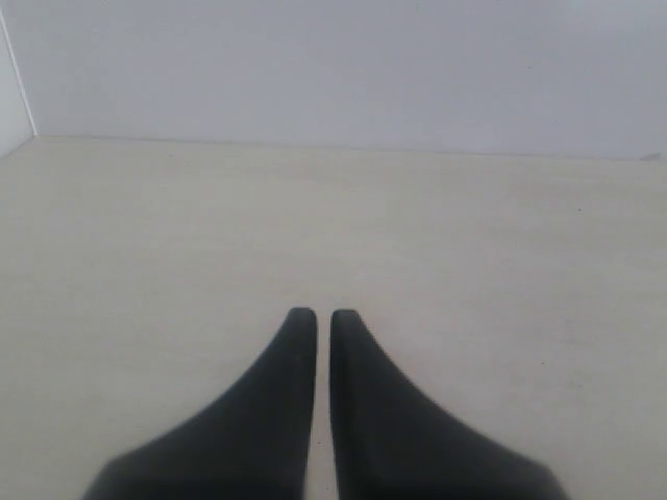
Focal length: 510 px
Operator: From where this photo was taken, how far away is the pale table near x=469, y=240, in cm? A rough figure will do. Answer in JSON.
Robot: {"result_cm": 49}
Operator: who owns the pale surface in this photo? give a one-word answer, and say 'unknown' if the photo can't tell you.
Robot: unknown
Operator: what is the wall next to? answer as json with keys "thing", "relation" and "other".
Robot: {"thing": "wall", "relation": "next to", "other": "pale flat surface"}
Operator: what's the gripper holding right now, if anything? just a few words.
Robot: nothing, it's empty
Operator: If you stretched a string from point x=121, y=438 straight to the pale table near x=469, y=240, how long would it be, in cm? A rough figure will do. Answer in JSON.
Robot: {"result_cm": 34}
